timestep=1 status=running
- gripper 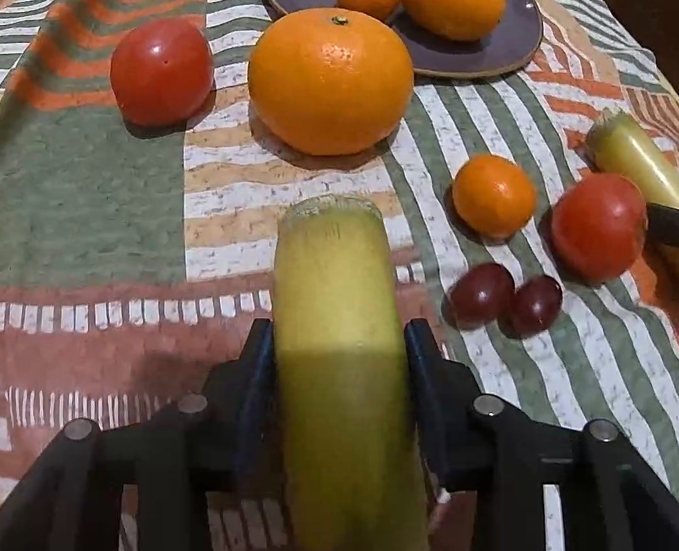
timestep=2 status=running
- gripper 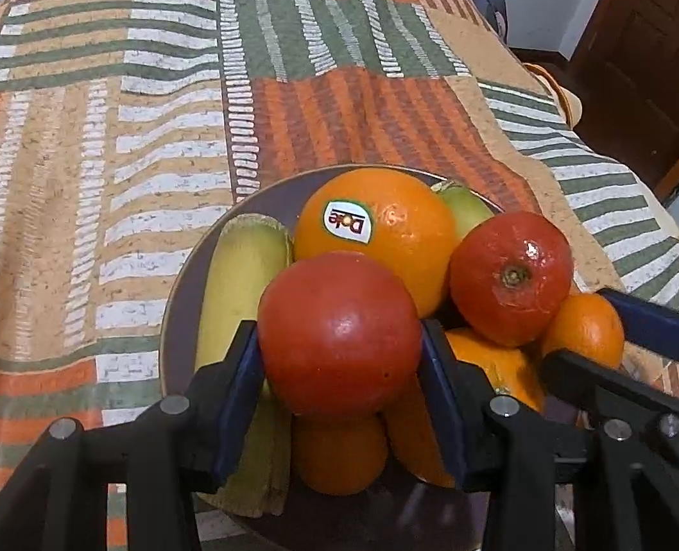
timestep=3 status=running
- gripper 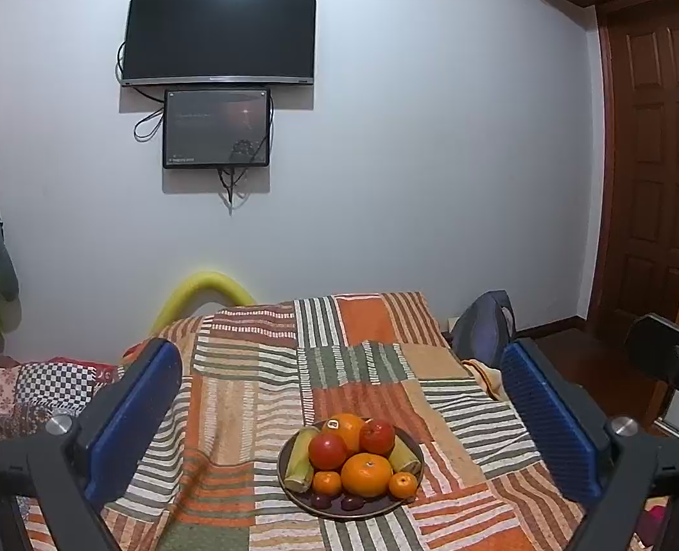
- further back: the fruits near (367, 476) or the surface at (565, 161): the surface at (565, 161)
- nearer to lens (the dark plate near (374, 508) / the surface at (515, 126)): the dark plate near (374, 508)
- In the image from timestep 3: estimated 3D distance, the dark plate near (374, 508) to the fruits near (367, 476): 4.4 centimeters
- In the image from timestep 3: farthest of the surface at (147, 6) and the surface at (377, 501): the surface at (147, 6)
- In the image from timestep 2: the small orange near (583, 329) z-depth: 11.2 centimeters
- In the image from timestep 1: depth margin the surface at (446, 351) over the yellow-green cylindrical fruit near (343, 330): 3.0 centimeters
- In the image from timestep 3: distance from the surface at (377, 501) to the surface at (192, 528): 22.9 centimeters
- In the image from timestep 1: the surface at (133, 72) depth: 12.8 centimeters
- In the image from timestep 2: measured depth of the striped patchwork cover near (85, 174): 19.9 centimeters
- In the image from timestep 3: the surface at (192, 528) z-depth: 37.6 centimeters
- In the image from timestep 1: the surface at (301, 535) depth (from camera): 8.8 centimeters
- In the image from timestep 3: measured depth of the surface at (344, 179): 154.7 centimeters
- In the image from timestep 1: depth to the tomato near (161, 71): 13.2 centimeters
